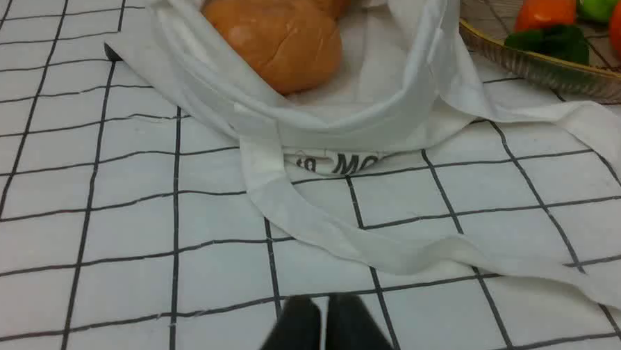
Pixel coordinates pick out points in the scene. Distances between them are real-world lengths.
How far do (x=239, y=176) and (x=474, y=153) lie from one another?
0.134m

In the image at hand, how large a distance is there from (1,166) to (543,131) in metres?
0.316

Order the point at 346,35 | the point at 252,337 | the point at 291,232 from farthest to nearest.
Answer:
the point at 346,35
the point at 291,232
the point at 252,337

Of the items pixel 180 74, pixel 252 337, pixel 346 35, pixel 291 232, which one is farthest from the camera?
pixel 346 35

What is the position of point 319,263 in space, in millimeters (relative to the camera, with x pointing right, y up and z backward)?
(4, -43, -301)

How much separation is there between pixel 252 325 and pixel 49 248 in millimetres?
117

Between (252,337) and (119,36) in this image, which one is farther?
(119,36)

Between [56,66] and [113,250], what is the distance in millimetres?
194

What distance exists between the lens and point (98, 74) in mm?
436

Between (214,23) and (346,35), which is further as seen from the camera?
(346,35)

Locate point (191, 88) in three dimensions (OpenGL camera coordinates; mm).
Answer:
(-69, 50, -363)

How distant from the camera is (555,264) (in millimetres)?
295

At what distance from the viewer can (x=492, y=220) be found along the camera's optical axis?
0.318 meters

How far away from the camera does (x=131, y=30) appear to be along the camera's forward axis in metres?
0.480

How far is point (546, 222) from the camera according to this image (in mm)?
316

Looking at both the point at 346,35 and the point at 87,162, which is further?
the point at 346,35

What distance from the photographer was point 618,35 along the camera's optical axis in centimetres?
39.9

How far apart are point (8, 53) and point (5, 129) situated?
9.8 centimetres

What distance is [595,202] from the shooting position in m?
0.325

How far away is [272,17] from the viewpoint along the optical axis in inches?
14.35

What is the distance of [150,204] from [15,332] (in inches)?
3.61

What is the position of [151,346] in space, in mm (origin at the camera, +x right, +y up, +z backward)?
(-69, -74, -270)

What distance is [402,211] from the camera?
326 millimetres
